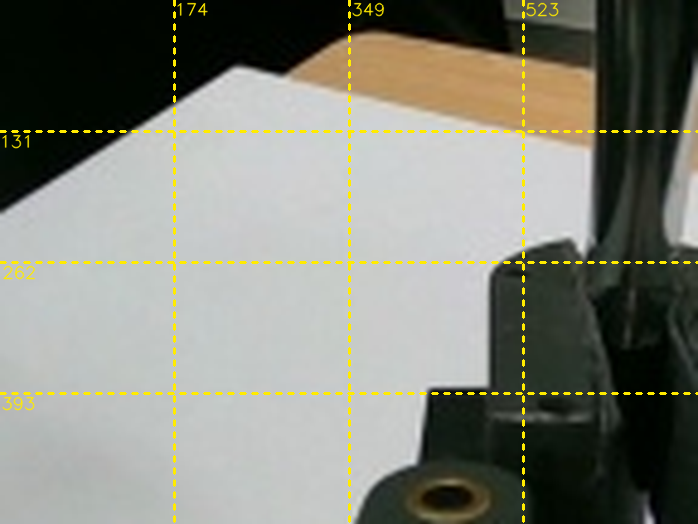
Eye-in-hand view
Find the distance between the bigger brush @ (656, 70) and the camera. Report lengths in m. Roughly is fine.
0.08 metres
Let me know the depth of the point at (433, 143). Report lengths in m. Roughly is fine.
0.53 metres
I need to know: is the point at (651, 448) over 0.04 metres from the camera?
Yes
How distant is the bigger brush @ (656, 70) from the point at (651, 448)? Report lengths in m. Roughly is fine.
0.04 metres
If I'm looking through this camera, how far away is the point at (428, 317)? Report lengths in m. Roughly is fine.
0.42 metres
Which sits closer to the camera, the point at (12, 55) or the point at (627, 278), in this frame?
The point at (627, 278)
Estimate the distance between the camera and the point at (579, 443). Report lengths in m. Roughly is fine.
0.08 metres
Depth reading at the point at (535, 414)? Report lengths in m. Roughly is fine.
0.08 metres
